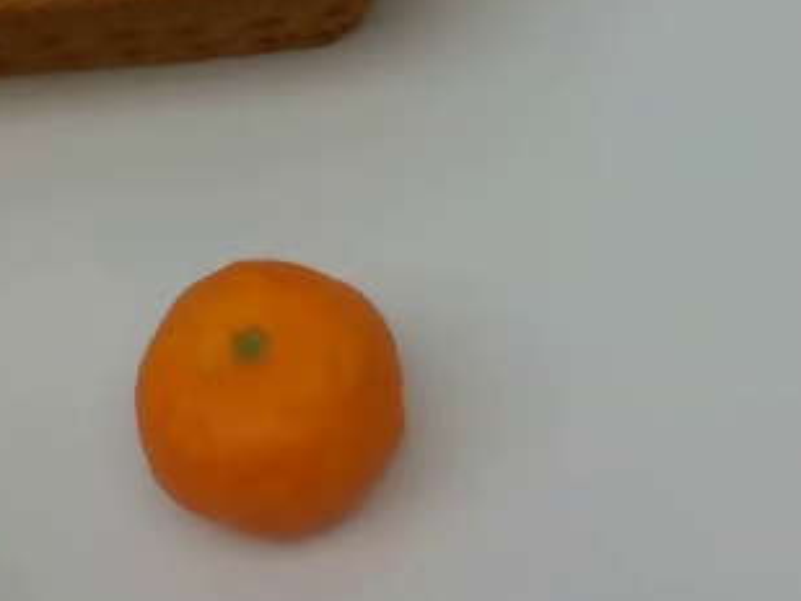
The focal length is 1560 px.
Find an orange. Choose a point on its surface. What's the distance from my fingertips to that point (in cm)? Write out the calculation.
Where the fingertips would meet: at (440, 549), depth: about 12.0 cm
Orange: at (270, 410), depth: about 39.4 cm
Forward = object depth - fingertip depth = 39.4 - 12.0 = 27.4 cm
Right of the fingertips: about -3.2 cm
Down from the fingertips: about 3.5 cm
Distance = sqrt(forward^2 + right^2 + down^2) = sqrt(27.4^2 + (-3.2)^2 + 3.5^2) = 27.8 cm
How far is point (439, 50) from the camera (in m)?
0.548
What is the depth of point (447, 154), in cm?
51.3
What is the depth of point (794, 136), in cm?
50.4
